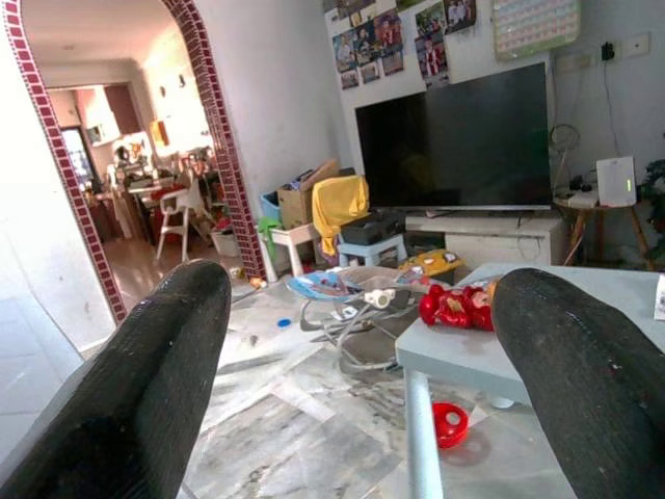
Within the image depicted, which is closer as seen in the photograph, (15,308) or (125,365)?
(125,365)

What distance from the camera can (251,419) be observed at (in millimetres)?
1422

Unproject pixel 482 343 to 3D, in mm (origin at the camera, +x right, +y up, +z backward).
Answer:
(280, -179, -803)

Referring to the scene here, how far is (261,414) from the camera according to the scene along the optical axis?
1.436 meters

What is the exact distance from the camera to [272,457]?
1239mm

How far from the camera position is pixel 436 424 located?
1168 millimetres

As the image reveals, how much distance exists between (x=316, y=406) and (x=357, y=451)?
257mm

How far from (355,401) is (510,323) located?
139.1cm

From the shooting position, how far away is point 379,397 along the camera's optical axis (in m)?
1.392

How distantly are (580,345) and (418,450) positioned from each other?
0.949 m

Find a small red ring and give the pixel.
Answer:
(449,424)

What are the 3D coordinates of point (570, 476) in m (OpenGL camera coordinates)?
(0.043, -0.041, -0.076)

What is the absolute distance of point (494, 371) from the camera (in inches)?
28.47

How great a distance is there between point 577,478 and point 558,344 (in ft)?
0.076

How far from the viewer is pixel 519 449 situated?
1.086 m

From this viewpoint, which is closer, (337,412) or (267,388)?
(337,412)

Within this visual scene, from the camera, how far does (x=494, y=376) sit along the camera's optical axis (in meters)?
0.719
